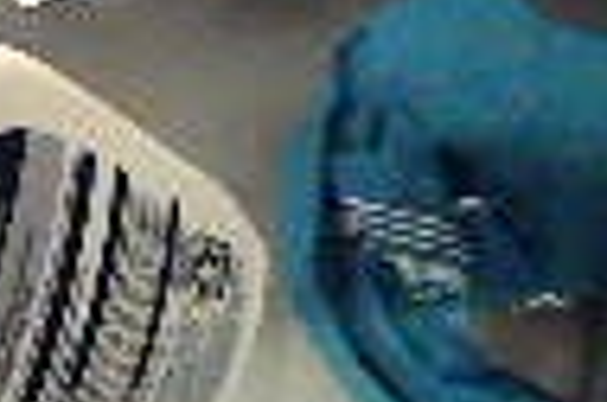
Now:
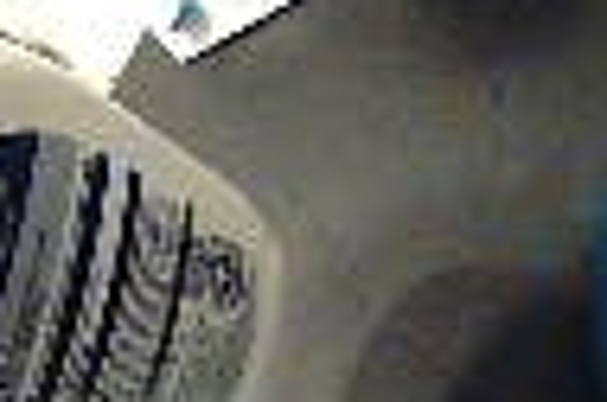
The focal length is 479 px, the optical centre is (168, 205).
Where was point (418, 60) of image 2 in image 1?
[200, 25]
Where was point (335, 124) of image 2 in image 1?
[140, 71]
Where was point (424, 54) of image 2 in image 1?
[205, 20]
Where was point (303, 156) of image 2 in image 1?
[118, 94]
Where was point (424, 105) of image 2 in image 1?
[200, 60]
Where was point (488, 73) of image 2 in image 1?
[245, 39]
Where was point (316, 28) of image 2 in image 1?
out of view
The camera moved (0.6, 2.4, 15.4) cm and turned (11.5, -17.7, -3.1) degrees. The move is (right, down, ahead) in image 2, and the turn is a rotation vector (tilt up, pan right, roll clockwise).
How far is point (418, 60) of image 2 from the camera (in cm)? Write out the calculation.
In image 1: (200, 25)
Lens distortion: too large to triangulate
Estimated depth ≈ 32.7 cm
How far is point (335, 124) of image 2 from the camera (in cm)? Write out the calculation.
In image 1: (140, 71)
Lens distortion: small
Corrected for the turn = (140, 71) rotated by (-11.5, 17.7, 3.1) degrees = (294, 171)
Parallax in y = 171 - 124 = 47 px
Pixels from centre = 171 - 205 = -34 px
Depth = (focal length · move down - pixels from centre · move ahead) / parallax = (479 · 2.4 - (-34) · 15.4) / 47 = (1149.6 - (-523.6)) / 47 = 1673.2 / 47 = 35.6 cm
